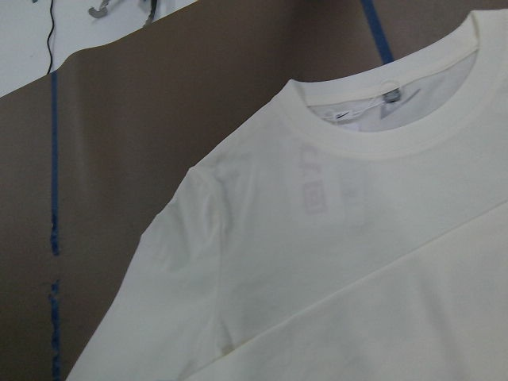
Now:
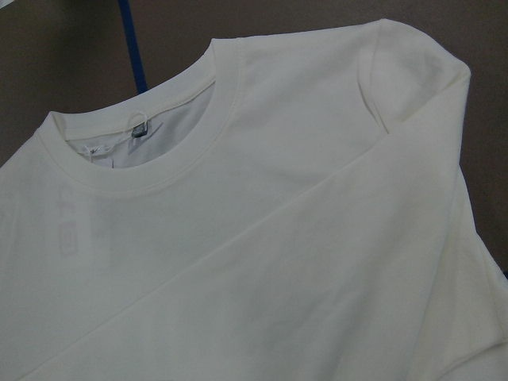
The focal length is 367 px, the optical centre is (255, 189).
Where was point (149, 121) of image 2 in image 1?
[402, 88]
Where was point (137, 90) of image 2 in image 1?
[383, 60]
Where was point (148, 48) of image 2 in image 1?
[395, 20]
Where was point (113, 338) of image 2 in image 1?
[375, 292]
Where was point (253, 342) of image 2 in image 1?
out of view
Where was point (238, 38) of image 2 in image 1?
[501, 10]
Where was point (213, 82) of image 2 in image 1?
[475, 50]
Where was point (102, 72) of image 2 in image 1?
[343, 43]
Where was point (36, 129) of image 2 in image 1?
[272, 96]
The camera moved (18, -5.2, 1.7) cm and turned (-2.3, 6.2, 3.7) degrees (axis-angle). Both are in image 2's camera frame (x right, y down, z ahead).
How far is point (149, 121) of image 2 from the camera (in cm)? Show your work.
In image 1: (402, 88)
Lens distortion: small
With the camera's turn undone = (402, 88) rotated by (2.3, -6.2, -3.7) degrees = (352, 68)
Parallax in x = 352 - 149 = 203 px
Pixels from centre = 352 - 255 = 97 px
Depth = (focal length * move right - pixels from centre * move ahead) / parallax = (367 * 18 - 97 * 1.7) / 203 = (6606 - 164.9) / 203 = 6441.1 / 203 = 31.7 cm
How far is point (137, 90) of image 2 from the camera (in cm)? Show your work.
In image 1: (383, 60)
Lens distortion: small
With the camera's turn undone = (383, 60) rotated by (2.3, -6.2, -3.7) degrees = (333, 41)
Parallax in x = 333 - 137 = 196 px
Pixels from centre = 333 - 255 = 78 px
Depth = (focal length * move right - pixels from centre * move ahead) / parallax = (367 * 18 - 78 * 1.7) / 196 = (6606 - 132.6) / 196 = 6473.4 / 196 = 33.0 cm
